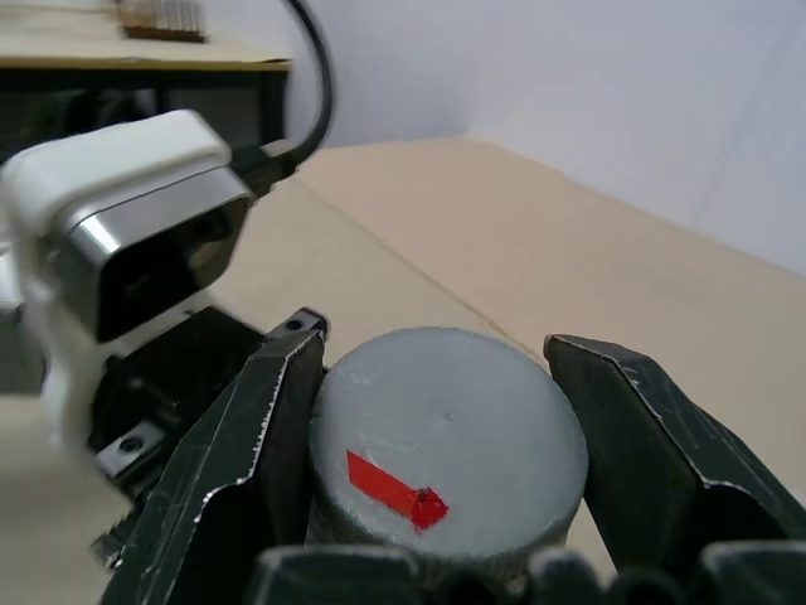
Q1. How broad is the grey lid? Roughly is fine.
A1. About 5cm

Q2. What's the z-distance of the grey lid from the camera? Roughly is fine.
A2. About 8cm

